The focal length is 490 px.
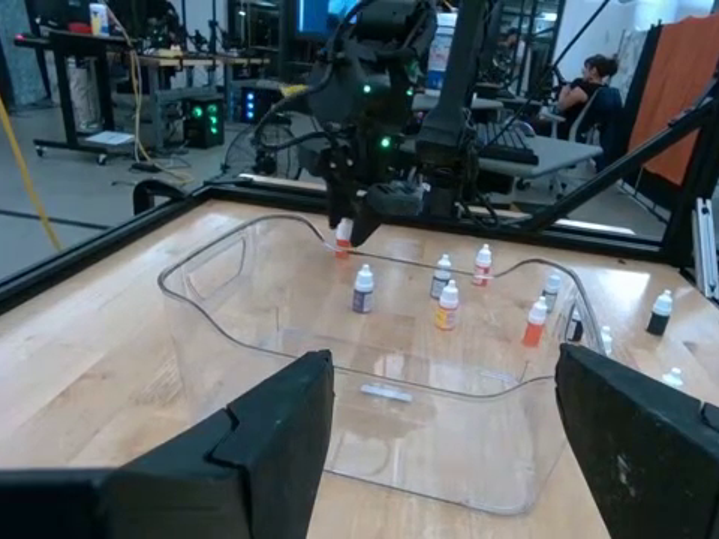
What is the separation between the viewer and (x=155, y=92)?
369.2 centimetres

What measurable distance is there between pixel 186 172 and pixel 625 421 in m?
3.872

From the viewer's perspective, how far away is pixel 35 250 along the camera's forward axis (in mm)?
2434

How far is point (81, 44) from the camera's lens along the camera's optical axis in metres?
3.604

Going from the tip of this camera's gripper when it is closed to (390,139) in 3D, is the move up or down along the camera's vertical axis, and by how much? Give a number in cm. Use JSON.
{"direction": "up", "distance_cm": 16.0}

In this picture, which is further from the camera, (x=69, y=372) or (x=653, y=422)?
(x=69, y=372)

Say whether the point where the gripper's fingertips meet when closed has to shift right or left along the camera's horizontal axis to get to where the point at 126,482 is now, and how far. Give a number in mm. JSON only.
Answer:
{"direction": "left", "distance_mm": 37}

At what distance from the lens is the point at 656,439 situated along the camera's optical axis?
0.067m

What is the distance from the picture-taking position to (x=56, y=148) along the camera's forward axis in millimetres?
4098

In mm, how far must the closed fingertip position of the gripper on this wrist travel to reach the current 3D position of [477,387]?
307

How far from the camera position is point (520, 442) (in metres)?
0.332

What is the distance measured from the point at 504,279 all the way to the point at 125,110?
406.2 centimetres

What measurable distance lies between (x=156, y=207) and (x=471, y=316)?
45.2 cm

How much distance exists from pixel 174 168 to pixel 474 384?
3.731 m

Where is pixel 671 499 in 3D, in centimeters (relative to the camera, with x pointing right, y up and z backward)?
(4.4, -3.2, -6.4)

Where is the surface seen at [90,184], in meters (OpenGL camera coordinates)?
(-1.819, 0.575, -3.432)

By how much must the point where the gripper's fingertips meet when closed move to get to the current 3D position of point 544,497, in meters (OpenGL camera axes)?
(0.096, -0.122, -0.182)

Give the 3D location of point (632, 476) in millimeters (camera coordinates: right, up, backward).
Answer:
(44, -33, -73)

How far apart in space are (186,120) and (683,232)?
13.840 ft

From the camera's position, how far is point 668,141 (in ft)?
2.117

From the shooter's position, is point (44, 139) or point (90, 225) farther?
point (44, 139)

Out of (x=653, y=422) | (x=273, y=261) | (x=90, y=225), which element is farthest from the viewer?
(x=90, y=225)

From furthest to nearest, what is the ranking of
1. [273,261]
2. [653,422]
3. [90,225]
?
1. [90,225]
2. [273,261]
3. [653,422]

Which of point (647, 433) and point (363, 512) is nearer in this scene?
point (647, 433)

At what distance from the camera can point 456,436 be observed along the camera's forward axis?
33.5 centimetres

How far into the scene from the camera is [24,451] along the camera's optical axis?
0.304 m

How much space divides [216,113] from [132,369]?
4347 mm
